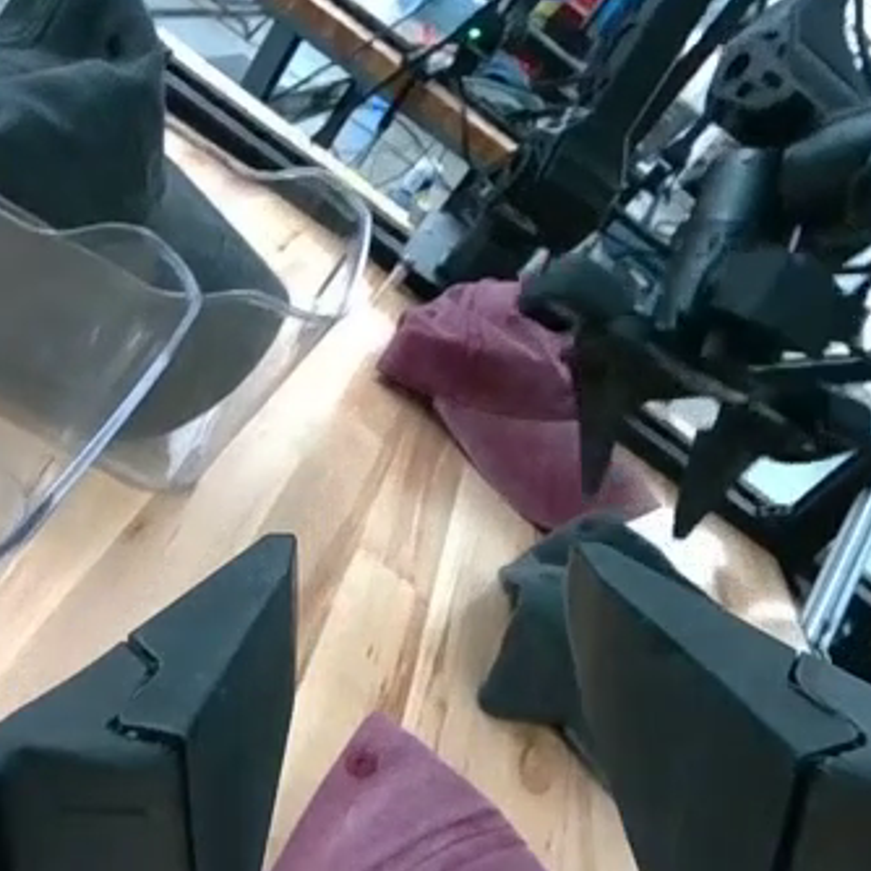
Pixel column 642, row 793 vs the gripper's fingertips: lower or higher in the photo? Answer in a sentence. In the photo, pixel column 642, row 793 appears lower than the gripper's fingertips.
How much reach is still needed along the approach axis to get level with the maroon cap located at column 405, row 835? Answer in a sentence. Projected onto the approach axis, the distance from the fingertips to the maroon cap located at column 405, row 835 comes to 71 mm.
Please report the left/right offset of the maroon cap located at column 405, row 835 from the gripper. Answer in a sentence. The left/right gap between the gripper fingers and the maroon cap located at column 405, row 835 measures 4 mm left.
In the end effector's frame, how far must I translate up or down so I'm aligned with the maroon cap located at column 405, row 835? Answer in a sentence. For the arm to point straight at the maroon cap located at column 405, row 835, its up/down shift in the gripper frame is 113 mm down.
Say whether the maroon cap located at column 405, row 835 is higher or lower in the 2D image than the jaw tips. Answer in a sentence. The maroon cap located at column 405, row 835 is lower in the 2D image.
